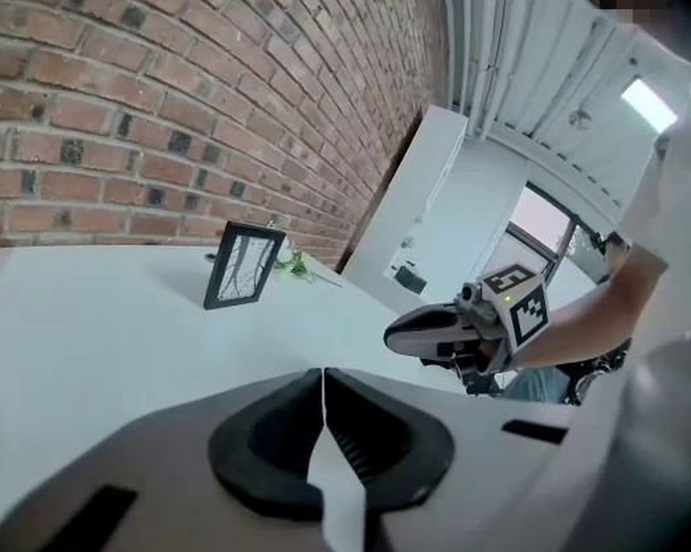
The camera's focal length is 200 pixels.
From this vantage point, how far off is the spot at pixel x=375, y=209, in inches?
Approximately 56.4 in.
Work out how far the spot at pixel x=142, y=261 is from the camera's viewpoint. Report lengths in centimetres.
It's roughly 26.5 cm from the lens.
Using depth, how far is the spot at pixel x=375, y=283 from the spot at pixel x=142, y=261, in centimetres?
119.2 cm
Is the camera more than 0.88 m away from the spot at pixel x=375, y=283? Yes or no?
Yes
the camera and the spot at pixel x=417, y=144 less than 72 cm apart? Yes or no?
No
